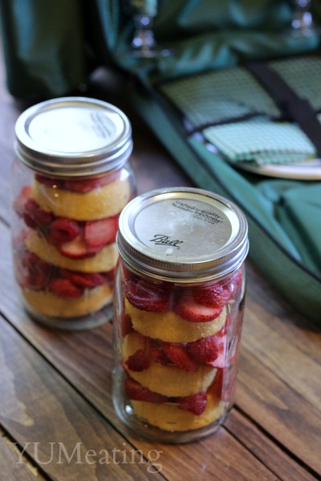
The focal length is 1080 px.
width (the layered dessert in jar @ (178, 313)) ... 92 mm
length of the yellow cake layer @ (172, 325) ... 64 mm
breadth of the silver metal jar lid @ (182, 234) ... 93 mm
range to the silver metal jar lid @ (182, 234) ... 781 mm
the layered dessert in jar @ (178, 313) longest dimension ... 186 mm
the green and white plaid napkin @ (261, 142) observed depth ... 1076 mm
